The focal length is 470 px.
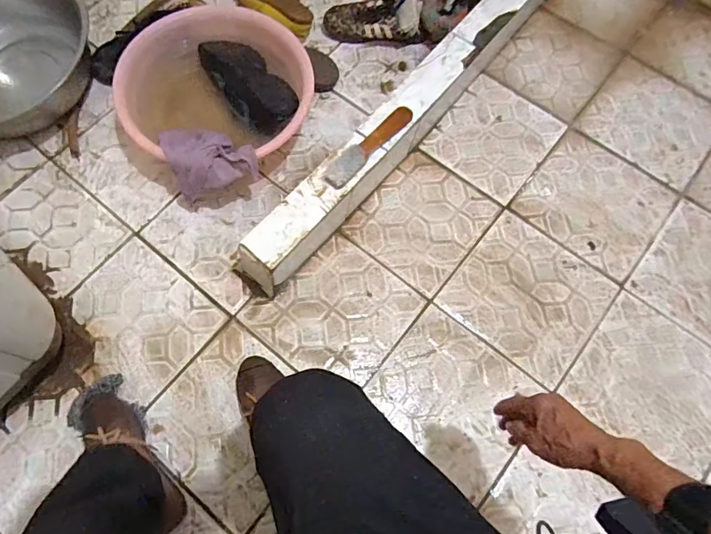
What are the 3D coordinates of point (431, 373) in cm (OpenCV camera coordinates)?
(12.5, 18.3, 82.0)

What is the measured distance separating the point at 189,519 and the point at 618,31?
127.9 cm

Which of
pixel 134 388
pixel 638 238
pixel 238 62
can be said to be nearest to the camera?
pixel 134 388

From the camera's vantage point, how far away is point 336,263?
87.2 cm

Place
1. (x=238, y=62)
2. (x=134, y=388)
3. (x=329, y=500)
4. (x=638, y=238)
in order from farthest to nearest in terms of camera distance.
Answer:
1. (x=638, y=238)
2. (x=238, y=62)
3. (x=134, y=388)
4. (x=329, y=500)

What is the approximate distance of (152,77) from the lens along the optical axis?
855 millimetres

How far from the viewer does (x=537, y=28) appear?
3.627 feet

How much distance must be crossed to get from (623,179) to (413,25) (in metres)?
0.523

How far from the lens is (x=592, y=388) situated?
838 millimetres

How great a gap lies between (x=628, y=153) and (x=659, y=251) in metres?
0.210

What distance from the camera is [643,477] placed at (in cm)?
42.8

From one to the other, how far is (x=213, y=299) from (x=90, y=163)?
0.381 meters

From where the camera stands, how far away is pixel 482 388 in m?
0.821

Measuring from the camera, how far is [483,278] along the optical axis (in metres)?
0.893

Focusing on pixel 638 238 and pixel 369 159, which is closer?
pixel 369 159

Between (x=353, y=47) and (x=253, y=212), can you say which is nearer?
(x=253, y=212)

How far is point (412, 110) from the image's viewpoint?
872 mm

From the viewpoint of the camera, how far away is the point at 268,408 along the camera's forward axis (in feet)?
1.412

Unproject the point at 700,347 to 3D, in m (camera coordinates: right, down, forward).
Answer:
(0.593, 0.141, 0.891)

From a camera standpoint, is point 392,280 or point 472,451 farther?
point 392,280

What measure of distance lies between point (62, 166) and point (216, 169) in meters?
0.356

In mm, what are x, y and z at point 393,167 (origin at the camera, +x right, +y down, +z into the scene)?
(71, -196, 951)

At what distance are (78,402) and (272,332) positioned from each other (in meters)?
0.336
